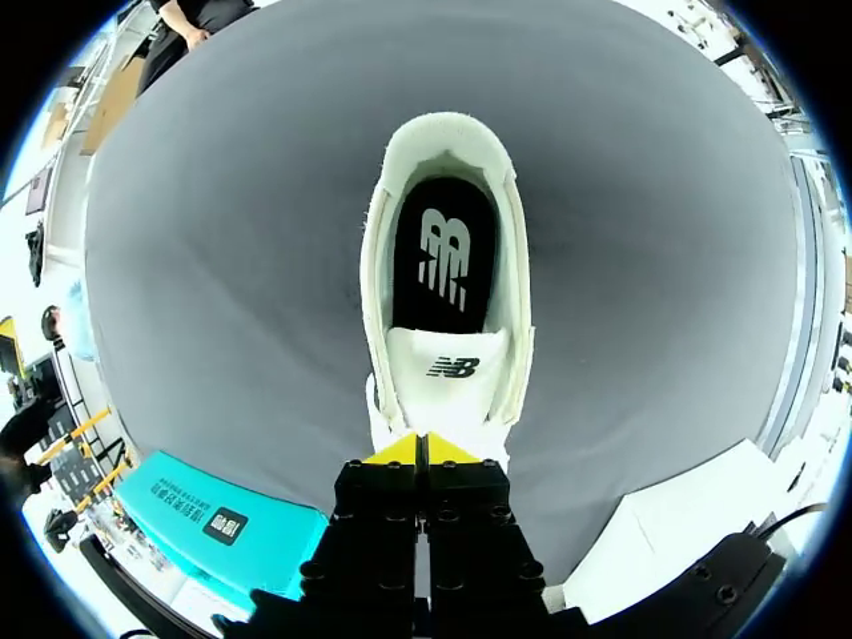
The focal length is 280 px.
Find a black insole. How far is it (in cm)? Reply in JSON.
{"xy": [447, 218], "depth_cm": 15.3}
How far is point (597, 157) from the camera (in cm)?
16.7
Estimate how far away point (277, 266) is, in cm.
21.2
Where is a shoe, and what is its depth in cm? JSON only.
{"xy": [445, 258], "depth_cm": 16.1}
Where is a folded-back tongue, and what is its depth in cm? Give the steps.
Position in the image: (445, 373)
Edge pixels: (394, 383), (497, 385)
Size in the image = sqrt((497 - 394)^2 + (385 - 383)^2) = 103 px
Real size ≈ 5.1 cm
Distance from the camera = focal length * real size / size in the image = 280 * 5.1 / 103 = 13.9 cm
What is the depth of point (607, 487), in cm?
24.9
